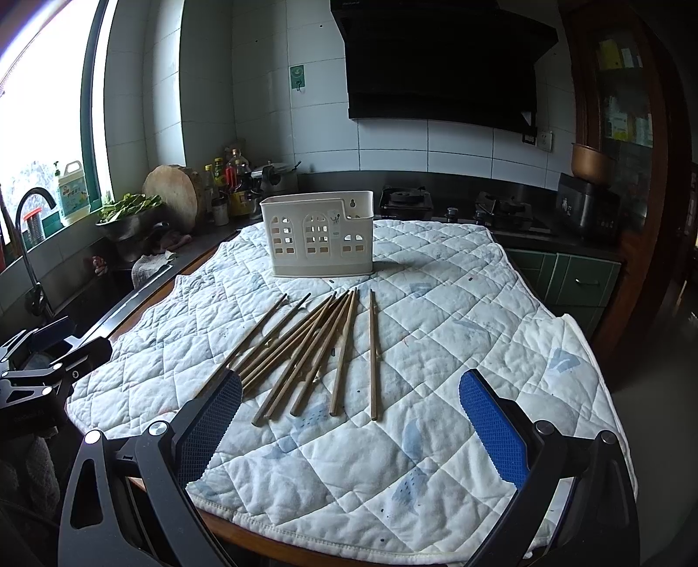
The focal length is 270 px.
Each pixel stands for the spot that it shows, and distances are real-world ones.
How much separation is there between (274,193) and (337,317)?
0.90 meters

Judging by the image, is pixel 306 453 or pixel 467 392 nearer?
pixel 467 392

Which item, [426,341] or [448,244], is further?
[448,244]

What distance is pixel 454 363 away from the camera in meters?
0.29

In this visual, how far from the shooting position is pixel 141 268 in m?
0.65

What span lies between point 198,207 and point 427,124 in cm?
103.5

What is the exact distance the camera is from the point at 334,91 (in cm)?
99.5

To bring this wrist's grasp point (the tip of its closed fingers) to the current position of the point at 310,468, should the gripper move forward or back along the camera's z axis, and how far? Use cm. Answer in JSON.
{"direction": "forward", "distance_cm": 6.6}

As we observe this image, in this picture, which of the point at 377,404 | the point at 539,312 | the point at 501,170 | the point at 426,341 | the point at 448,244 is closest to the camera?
the point at 377,404

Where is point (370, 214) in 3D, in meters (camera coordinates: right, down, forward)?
(0.040, -0.145, 0.459)

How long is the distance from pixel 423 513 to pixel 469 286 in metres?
0.37

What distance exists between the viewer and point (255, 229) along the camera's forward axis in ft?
2.57

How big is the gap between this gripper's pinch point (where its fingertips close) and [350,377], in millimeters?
165

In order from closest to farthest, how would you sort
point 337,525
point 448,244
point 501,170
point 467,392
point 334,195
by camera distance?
1. point 467,392
2. point 337,525
3. point 334,195
4. point 448,244
5. point 501,170

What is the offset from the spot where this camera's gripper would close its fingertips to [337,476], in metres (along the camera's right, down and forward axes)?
(-0.010, 0.113, 0.059)

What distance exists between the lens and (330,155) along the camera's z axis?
118.2 centimetres

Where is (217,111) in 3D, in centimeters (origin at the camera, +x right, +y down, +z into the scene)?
(-62.9, -89.9, 95.3)

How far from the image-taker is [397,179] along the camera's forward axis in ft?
3.85

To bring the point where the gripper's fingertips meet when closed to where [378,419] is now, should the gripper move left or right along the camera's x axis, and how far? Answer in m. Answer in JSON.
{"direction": "right", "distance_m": 0.028}

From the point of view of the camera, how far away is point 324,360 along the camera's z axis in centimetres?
31.0

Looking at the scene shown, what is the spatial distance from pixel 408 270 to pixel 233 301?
323mm

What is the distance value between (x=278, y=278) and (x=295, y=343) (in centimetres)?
20.0

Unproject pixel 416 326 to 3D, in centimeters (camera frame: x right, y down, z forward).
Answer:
(9.4, 4.0, 35.5)

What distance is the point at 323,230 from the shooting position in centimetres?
44.1

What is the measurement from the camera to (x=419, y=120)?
1016 mm

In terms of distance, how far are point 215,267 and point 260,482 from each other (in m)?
0.50
